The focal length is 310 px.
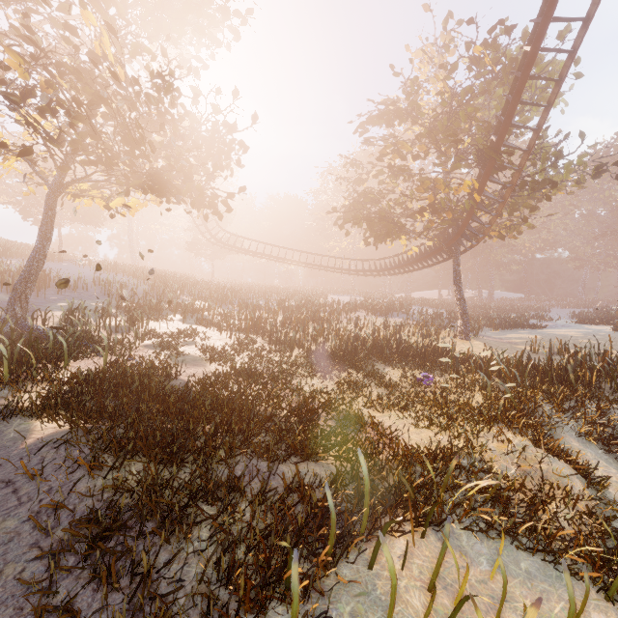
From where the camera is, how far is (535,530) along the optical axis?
4934mm

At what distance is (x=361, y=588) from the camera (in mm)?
3420

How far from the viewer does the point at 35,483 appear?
445cm

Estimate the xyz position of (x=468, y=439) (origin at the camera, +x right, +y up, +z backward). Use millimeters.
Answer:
(3471, -2842, -6711)

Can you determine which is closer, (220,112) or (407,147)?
(220,112)

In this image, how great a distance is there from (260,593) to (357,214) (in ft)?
68.8

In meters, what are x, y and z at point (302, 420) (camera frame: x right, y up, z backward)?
(-0.14, -2.48, -6.87)

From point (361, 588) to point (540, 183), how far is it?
71.9 feet

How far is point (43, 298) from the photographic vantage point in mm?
16938

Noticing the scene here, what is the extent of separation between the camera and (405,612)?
329 centimetres

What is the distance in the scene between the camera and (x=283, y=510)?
4.40 metres

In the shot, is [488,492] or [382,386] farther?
[382,386]

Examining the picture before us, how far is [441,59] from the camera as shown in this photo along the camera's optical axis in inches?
858

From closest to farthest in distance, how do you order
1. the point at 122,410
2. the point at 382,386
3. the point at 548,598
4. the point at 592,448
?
the point at 548,598 < the point at 122,410 < the point at 592,448 < the point at 382,386

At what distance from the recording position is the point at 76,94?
9.66 meters

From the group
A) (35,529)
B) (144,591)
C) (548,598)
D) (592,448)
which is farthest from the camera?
(592,448)

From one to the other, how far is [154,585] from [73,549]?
1008mm

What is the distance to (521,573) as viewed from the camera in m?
4.30

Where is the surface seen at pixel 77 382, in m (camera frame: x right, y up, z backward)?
(-6.01, -1.92, -8.03)

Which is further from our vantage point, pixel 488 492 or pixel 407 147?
pixel 407 147

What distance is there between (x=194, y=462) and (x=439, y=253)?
24471 mm

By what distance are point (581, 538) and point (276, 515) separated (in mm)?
4860

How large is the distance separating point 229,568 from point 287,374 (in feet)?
23.7
